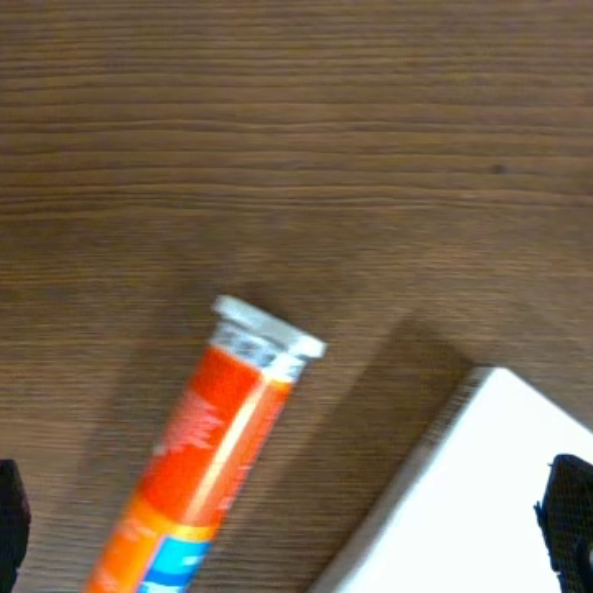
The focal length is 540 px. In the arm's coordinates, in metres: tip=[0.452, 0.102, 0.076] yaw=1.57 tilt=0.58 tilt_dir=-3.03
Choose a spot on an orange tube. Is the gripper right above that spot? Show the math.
Orange tube: pixel (261, 351)
Where the gripper would land: (305, 426)
Gap right in the image ~ -0.011 m
Gap up in the image ~ 0.025 m
Image right, in the arm's axes = (cos(yaw), sin(yaw)) = (cos(1.57), sin(1.57)) = (0.001, 1.000)
Image up, in the arm's axes = (-sin(yaw), cos(yaw)) = (-1.000, 0.001)
Move = gap right * image right + gap up * image up = -0.011 * (0.001, 1.000) + 0.025 * (-1.000, 0.001) = (-0.025, -0.011) m
Target = tip + move = (0.452, 0.102) + (-0.025, -0.011) = (0.427, 0.091) m
Distance to move = sqrt((-0.025)**2 + (-0.011)**2) = 0.027 m
Lined up (within 0.02 m)? 0.027 >= 0.02, so no
